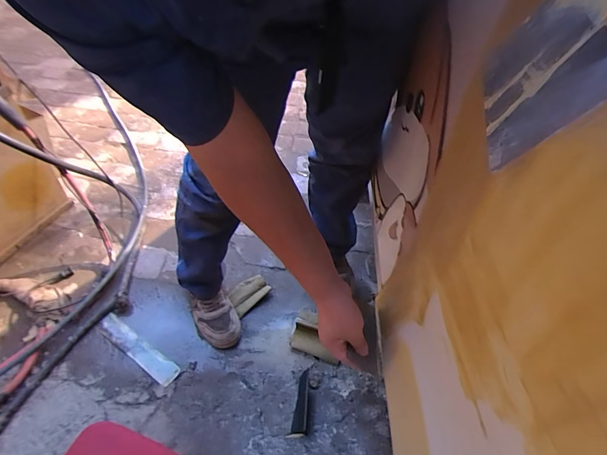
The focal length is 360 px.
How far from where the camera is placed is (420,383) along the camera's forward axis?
0.47m

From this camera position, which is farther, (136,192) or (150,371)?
(136,192)

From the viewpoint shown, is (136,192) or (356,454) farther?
(136,192)

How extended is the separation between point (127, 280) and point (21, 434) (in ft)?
1.43

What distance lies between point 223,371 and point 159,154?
3.150 ft

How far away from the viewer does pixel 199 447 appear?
76.8 cm

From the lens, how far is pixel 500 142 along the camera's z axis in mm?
129

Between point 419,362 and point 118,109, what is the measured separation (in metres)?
1.76

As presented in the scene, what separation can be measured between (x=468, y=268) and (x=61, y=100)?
2045 millimetres

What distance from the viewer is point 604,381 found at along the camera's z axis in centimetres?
19.8

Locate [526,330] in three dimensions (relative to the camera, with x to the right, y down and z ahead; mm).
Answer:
(154, 72, 264)

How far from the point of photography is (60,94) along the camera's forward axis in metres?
1.75

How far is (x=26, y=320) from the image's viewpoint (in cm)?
96.5

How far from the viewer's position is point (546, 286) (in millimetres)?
244

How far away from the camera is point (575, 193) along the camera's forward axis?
22.1cm

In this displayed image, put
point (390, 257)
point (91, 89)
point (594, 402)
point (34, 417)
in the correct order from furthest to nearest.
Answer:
point (91, 89) > point (34, 417) > point (390, 257) > point (594, 402)

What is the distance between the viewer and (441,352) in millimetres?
423

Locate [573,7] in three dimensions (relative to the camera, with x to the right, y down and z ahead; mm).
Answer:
(91, -75, 130)

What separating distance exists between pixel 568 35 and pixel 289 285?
101.4cm

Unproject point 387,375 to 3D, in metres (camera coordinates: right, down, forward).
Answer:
(0.130, 0.232, 0.577)

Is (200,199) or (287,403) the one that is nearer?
(200,199)

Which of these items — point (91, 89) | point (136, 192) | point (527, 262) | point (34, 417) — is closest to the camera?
point (527, 262)

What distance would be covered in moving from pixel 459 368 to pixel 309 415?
57.7cm
